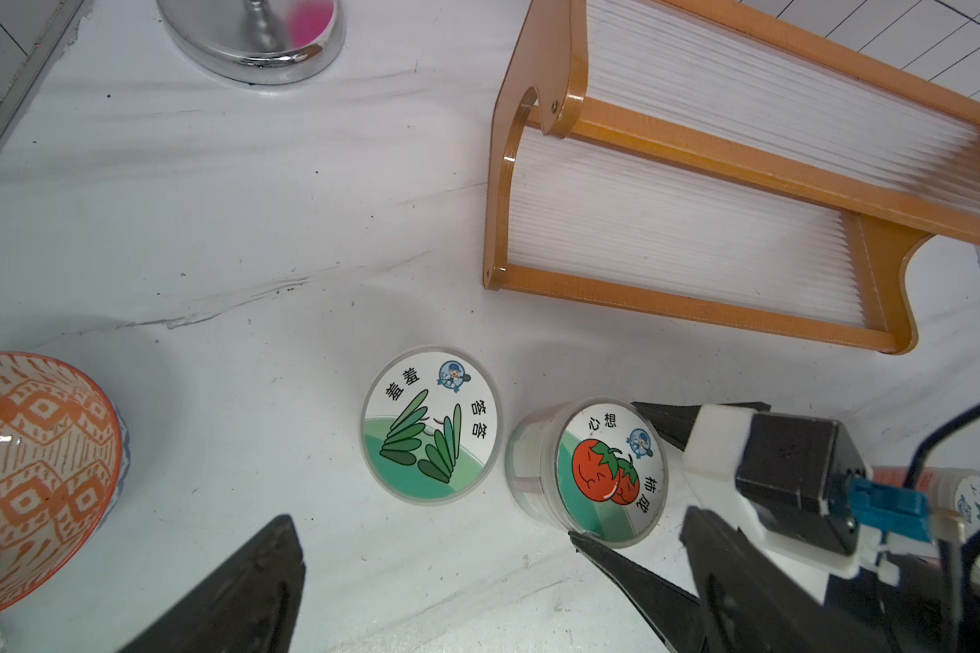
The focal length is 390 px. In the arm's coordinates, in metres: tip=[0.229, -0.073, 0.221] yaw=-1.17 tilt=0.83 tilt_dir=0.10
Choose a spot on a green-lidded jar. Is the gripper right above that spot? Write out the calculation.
Green-lidded jar: at (431, 425)
Spot straight below the gripper: (414, 483)
Offset right in the image ≈ 0.007 m
Offset up in the image ≈ 0.027 m
Image right, in the arm's axes = (cos(yaw), sin(yaw)) = (cos(-1.17), sin(-1.17)) = (0.390, -0.921)
Image up, in the arm's axes = (-sin(yaw), cos(yaw)) = (0.921, 0.390)
Move = offset right × image right + offset up × image up = 0.007 × (0.390, -0.921) + 0.027 × (0.921, 0.390) = (0.028, 0.004) m
New position = tip + move = (0.229, -0.073) + (0.028, 0.004) = (0.257, -0.069) m
Length of the move = √(0.028² + 0.004²) = 0.028 m
Lined up (within 0.02 m)? 0.028 ≥ 0.02, so no
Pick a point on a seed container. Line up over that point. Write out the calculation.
Seed container: at (610, 469)
Spot straight below the gripper: (414, 483)
Offset right in the image ≈ 0.117 m
Offset up in the image ≈ 0.005 m
Image right, in the arm's axes = (cos(yaw), sin(yaw)) = (cos(-1.17), sin(-1.17)) = (0.390, -0.921)
Image up, in the arm's axes = (-sin(yaw), cos(yaw)) = (0.921, 0.390)
Move = offset right × image right + offset up × image up = 0.117 × (0.390, -0.921) + 0.005 × (0.921, 0.390) = (0.050, -0.106) m
New position = tip + move = (0.229, -0.073) + (0.050, -0.106) = (0.279, -0.179) m
Length of the move = √(0.050² + (-0.106)²) = 0.117 m
Lined up already (within 0.02 m)? 0.117 ≥ 0.02, so no
